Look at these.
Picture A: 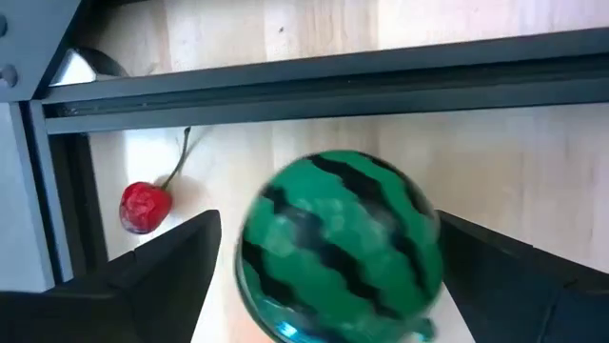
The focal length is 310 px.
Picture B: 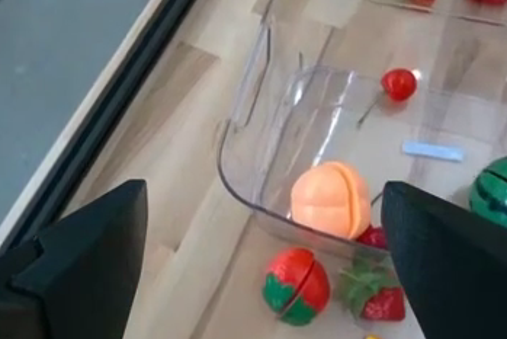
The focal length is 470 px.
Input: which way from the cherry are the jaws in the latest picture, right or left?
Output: left
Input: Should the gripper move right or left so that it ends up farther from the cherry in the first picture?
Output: right
